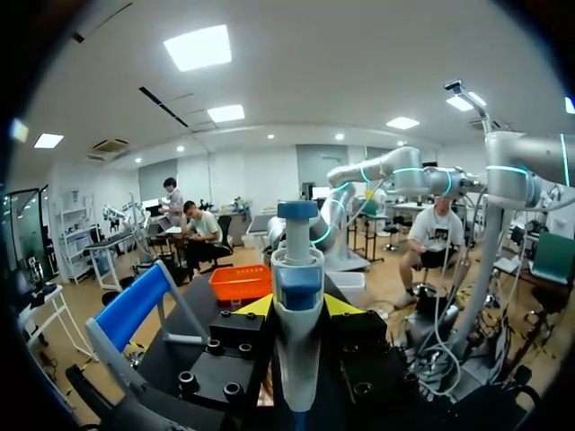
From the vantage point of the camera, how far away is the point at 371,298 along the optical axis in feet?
6.10

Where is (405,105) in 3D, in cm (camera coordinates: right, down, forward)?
(196.1, -216.4, 254.3)

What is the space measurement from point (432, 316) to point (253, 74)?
2946 mm

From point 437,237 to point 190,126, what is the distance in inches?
167.00

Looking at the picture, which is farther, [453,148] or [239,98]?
[453,148]

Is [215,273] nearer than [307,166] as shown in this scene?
Yes

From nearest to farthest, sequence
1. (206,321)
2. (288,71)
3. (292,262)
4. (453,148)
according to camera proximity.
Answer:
(292,262) < (206,321) < (288,71) < (453,148)

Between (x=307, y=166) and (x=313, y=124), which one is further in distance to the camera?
(x=307, y=166)

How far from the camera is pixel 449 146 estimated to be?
4.33 metres

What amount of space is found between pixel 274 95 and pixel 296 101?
0.47 meters

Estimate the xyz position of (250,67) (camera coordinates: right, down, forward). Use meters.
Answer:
(-0.538, -1.797, 1.581)

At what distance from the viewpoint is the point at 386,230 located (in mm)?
3553

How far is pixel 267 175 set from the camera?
5337mm

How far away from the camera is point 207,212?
93.82 inches

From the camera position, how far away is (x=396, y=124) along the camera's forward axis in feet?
11.61

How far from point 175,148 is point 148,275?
4.88m

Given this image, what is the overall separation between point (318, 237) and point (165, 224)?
2601mm

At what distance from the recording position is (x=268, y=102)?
8.759ft

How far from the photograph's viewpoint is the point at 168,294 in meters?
1.99

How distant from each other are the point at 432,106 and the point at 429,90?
0.70 meters

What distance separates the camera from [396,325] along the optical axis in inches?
53.15

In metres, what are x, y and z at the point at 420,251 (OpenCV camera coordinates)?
(1.160, 0.254, 1.513)

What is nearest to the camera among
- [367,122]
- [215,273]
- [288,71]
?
[215,273]
